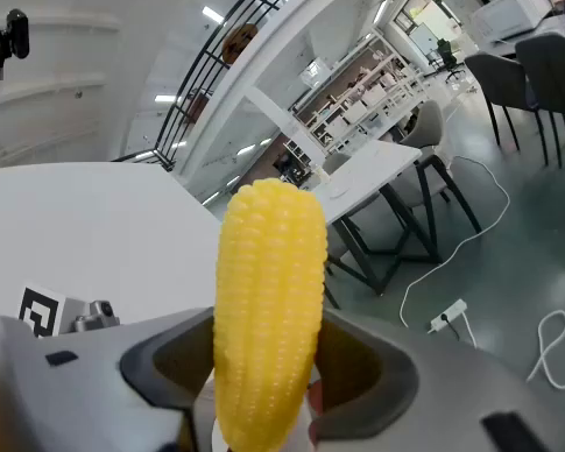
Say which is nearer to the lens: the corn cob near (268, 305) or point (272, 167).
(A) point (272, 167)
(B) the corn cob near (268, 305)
(B) the corn cob near (268, 305)
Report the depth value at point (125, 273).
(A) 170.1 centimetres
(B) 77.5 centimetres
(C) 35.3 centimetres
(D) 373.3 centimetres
(B) 77.5 centimetres
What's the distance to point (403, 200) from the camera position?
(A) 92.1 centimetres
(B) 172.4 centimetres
(A) 92.1 centimetres
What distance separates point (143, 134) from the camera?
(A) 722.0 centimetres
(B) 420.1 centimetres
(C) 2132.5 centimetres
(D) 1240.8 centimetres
(B) 420.1 centimetres
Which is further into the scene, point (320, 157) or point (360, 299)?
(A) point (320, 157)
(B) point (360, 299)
(A) point (320, 157)
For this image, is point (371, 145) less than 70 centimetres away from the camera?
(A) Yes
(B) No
(B) No
